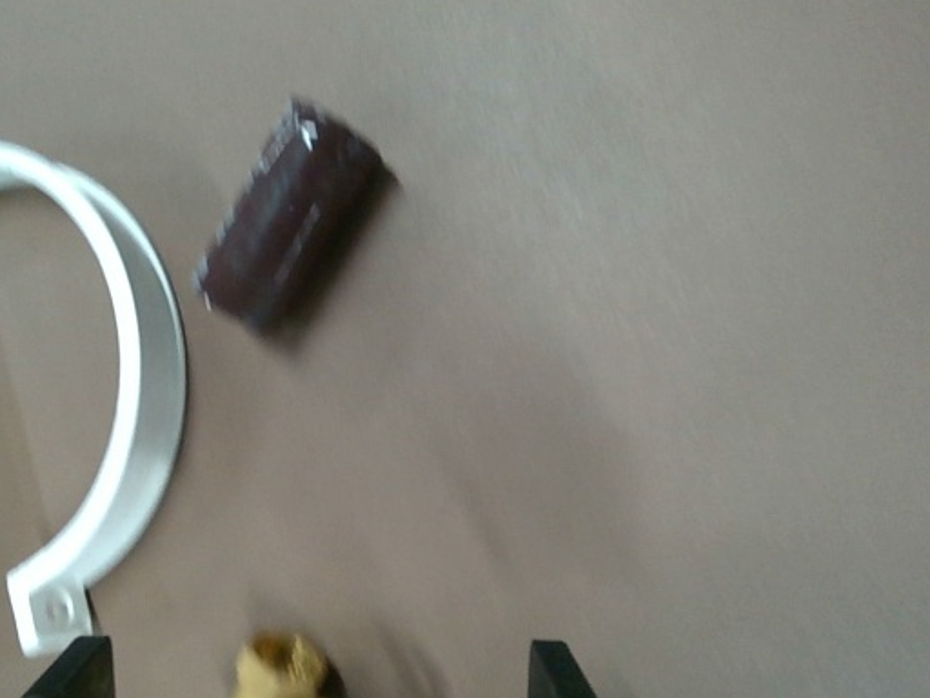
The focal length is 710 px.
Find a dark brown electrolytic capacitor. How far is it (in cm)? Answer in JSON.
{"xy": [316, 168], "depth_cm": 19.0}
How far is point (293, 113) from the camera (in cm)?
19.2
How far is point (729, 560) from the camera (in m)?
0.173
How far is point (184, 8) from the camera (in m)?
0.237
